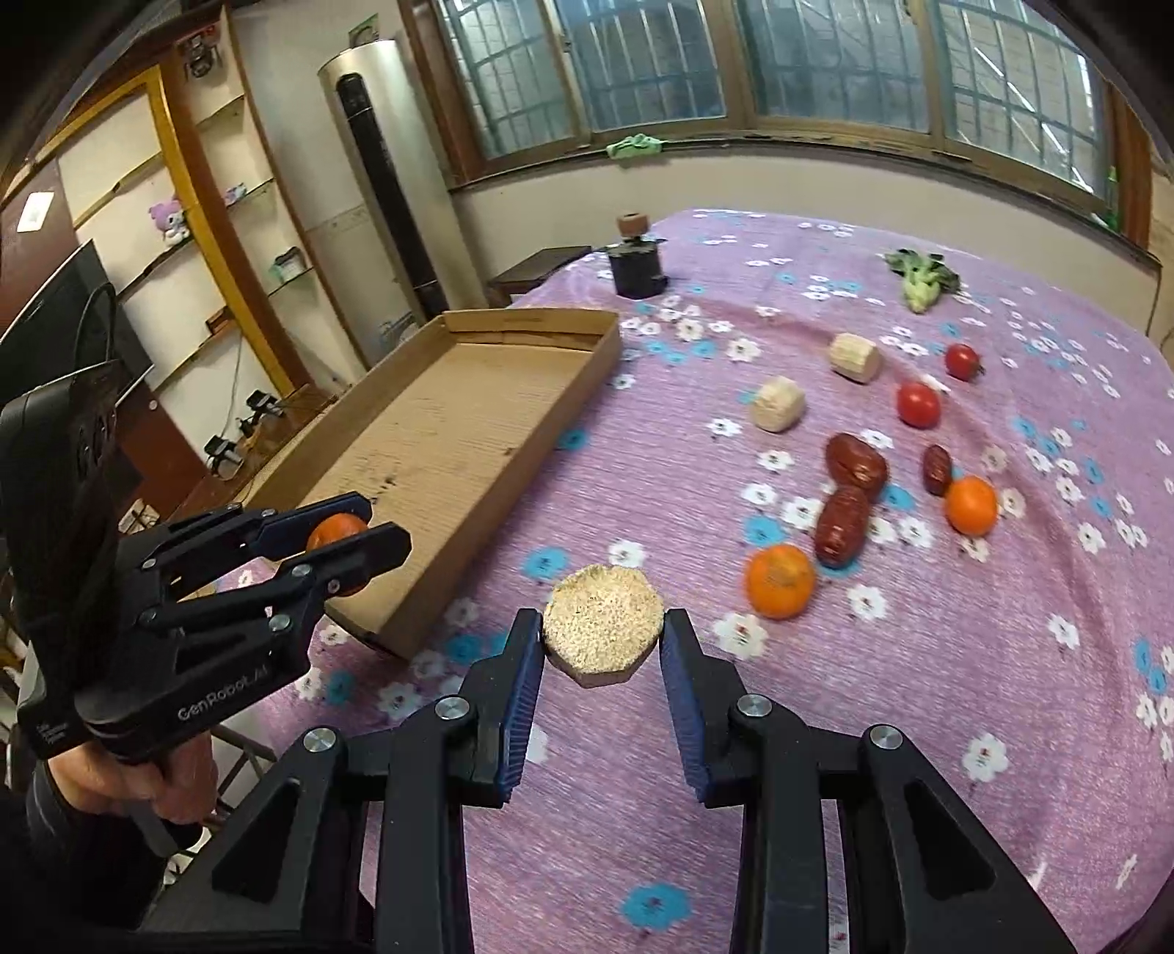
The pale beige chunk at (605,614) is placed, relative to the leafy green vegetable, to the left in this shot.
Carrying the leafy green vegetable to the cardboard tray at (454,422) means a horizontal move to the left in the frame.
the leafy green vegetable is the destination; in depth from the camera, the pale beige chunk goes farther
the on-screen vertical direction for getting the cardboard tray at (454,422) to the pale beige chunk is down
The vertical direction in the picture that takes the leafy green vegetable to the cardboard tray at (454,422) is down.
